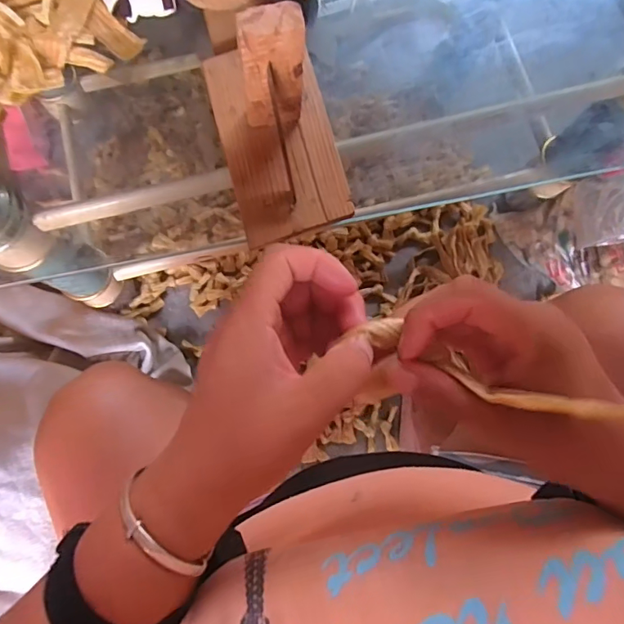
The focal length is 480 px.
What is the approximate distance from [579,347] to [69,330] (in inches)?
29.16

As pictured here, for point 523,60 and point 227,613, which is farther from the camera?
point 523,60

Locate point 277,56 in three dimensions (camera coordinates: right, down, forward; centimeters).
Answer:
(-2.3, -16.7, 30.2)

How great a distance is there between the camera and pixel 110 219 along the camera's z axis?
30.91 inches

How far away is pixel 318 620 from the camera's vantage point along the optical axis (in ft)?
0.738

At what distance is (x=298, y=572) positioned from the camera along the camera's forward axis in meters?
0.249

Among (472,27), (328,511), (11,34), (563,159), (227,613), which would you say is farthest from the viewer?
(563,159)

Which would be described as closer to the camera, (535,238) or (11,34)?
(11,34)

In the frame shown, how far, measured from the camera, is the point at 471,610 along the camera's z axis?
8.83 inches

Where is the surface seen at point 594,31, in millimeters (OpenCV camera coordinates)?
(262, -262, 446)

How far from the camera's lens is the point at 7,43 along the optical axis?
393mm

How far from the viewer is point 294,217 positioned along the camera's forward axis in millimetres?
366

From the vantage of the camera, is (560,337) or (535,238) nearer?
(560,337)

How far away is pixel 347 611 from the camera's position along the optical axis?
23.0cm

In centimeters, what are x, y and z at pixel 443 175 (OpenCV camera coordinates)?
(23.3, -24.5, 85.3)

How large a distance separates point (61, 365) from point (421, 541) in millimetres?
634

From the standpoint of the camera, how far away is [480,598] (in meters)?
0.229

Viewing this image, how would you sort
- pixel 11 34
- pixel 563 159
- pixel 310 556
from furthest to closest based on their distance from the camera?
pixel 563 159 → pixel 11 34 → pixel 310 556

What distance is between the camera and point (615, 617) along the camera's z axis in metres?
0.211

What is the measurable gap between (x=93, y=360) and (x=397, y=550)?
633mm

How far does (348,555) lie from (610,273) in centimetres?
65.3

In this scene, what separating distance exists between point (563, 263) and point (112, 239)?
29.84 inches

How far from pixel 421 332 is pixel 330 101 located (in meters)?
0.779
